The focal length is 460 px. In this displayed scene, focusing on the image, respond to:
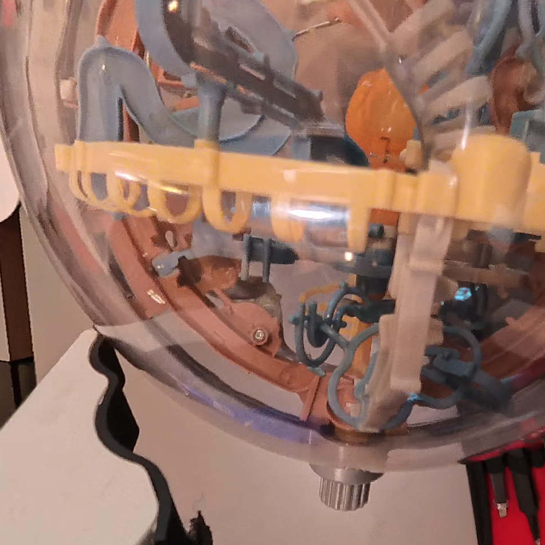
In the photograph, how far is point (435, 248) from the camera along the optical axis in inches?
2.63

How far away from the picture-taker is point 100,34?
9.4 centimetres

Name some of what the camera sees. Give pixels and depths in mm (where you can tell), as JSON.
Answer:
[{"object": "clear plastic sphere", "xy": [361, 96]}, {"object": "small metal knob", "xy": [345, 493], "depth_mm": 104}]

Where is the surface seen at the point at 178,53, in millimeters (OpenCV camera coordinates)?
(-13, -34, 86)

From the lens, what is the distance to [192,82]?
8.5 centimetres

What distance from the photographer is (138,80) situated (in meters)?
0.090

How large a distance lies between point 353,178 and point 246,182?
0.017 m

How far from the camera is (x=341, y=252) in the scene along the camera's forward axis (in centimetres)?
7.4

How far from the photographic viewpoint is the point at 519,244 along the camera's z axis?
0.068 m

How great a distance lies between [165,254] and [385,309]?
43 mm

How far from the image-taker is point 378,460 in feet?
0.300

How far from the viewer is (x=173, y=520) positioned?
7.1 cm

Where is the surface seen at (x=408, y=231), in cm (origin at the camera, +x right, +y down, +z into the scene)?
(2.1, -0.6, 6.8)

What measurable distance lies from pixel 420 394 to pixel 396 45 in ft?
0.192

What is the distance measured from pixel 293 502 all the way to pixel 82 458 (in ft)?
0.778
